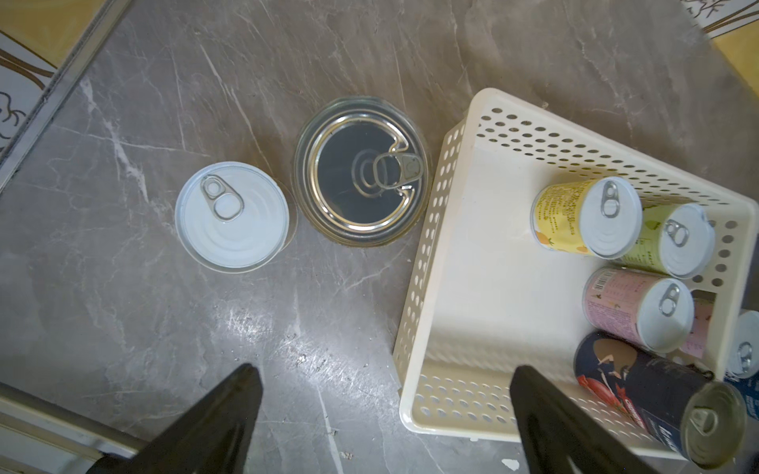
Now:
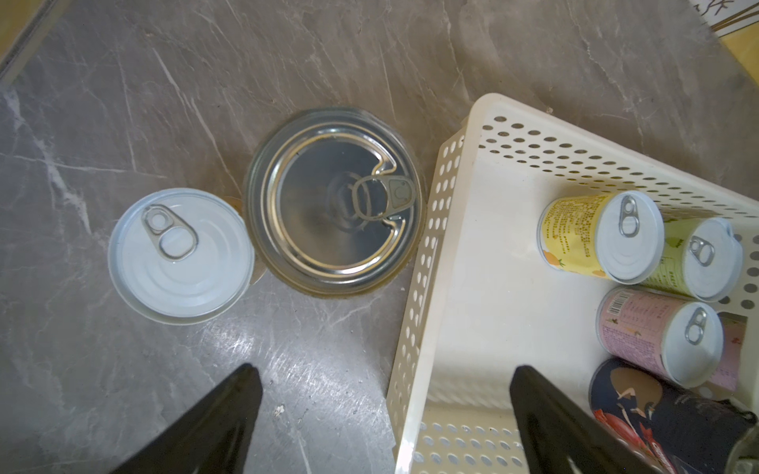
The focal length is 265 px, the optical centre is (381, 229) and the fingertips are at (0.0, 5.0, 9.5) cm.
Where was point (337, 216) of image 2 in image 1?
[360, 184]
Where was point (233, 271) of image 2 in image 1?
[271, 231]
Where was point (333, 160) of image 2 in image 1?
[358, 139]
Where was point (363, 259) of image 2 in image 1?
[380, 219]
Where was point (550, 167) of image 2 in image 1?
[542, 155]
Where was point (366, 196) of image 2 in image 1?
[384, 169]
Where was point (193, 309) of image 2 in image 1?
[239, 262]
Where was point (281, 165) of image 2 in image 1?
[319, 142]
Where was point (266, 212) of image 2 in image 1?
[306, 178]
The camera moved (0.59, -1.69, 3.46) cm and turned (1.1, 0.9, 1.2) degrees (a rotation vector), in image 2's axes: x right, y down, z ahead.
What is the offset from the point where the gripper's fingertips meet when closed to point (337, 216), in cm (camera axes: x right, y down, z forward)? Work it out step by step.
Same point in image 1: (360, 184)
Lens distortion: small, but non-square pixels can throw off triangulation
Depth by eye ~ 12.9 cm
Right of the camera = (x - centre x) * depth / focal length = (337 - 381) * 12.9 / 265 = -2.1 cm
Down from the camera = (y - centre y) * depth / focal length = (216 - 229) * 12.9 / 265 = -0.6 cm
Offset = (right, down, depth) - fingertips = (-2.1, -0.6, 12.9) - (0.0, 5.0, 9.5) = (-2.1, -5.6, 3.4) cm
Would the fingertips close on that exact spot? no
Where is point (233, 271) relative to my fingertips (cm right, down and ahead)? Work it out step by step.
Same point in image 1: (271, 231)
Lens distortion: small
With the camera's turn undone = (271, 231) rotated by (-1.1, -0.9, -1.2) degrees = (266, 238)
Disparity in x = 266 - 233 = 33 px
Pixels from centre = 266 - 381 = -115 px
Depth = (focal length * move right - pixels from centre * move ahead) / disparity = (265 * 0.59 - (-115) * 3.46) / 33 = (156.35 - (-397.9)) / 33 = 554.25 / 33 = 16.8 cm
Right of the camera ~ -9.4 cm
Down from the camera ~ 2.5 cm
Offset = (right, down, depth) - fingertips = (-9.4, 2.5, 16.8) - (0.0, 5.0, 9.5) = (-9.4, -2.5, 7.3) cm
Would the fingertips close on that exact spot? no
